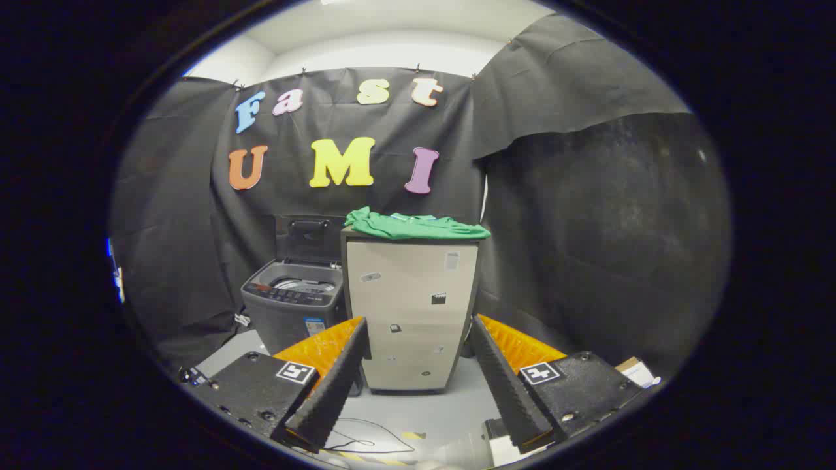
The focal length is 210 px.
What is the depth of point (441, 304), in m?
0.583
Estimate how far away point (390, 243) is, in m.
0.516
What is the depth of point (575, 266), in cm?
54.5
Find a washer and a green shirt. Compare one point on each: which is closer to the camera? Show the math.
Washer: at (294, 303), depth ≈ 50.8 cm
Green shirt: at (415, 225), depth ≈ 57.0 cm
Compare the depths: 50.8 < 57.0
Closer to the camera: washer
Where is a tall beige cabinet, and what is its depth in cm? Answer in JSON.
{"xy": [413, 313], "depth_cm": 58.0}
